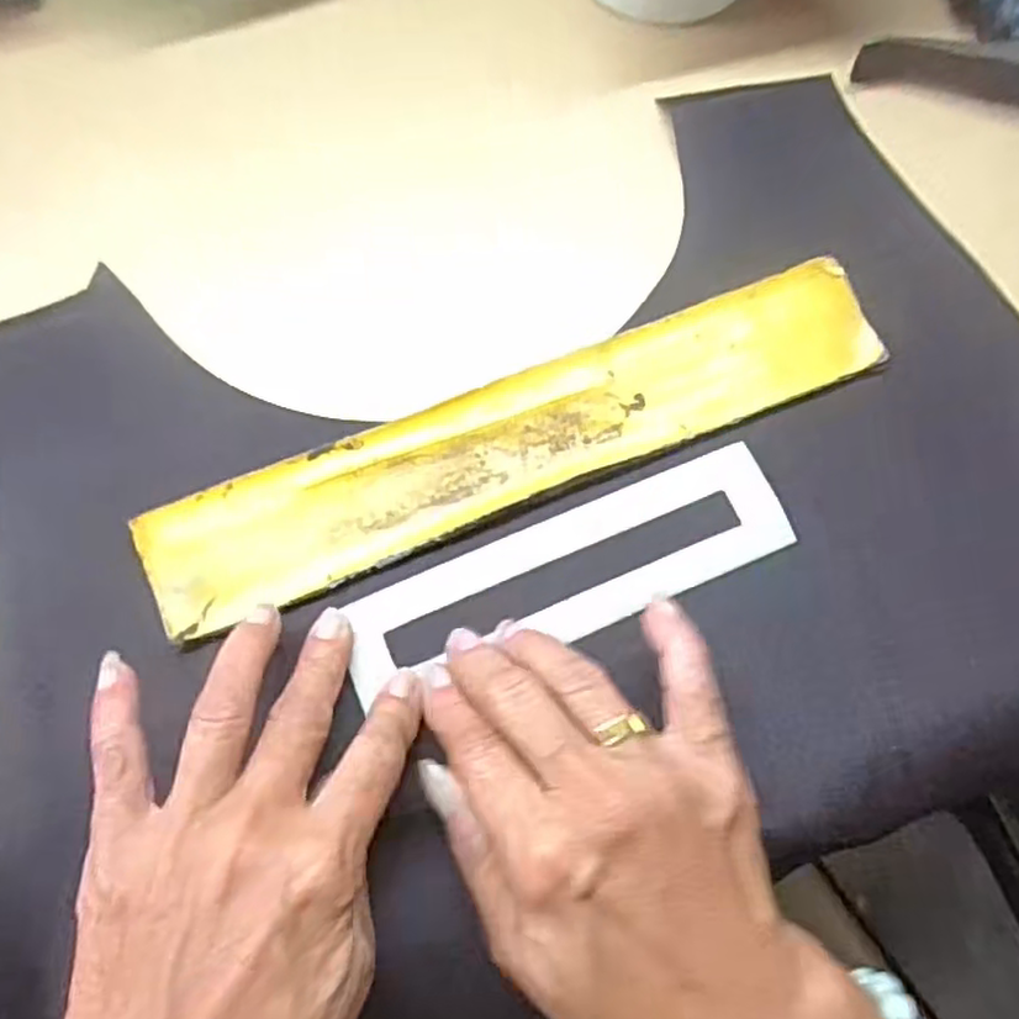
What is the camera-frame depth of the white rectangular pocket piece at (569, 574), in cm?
28.1
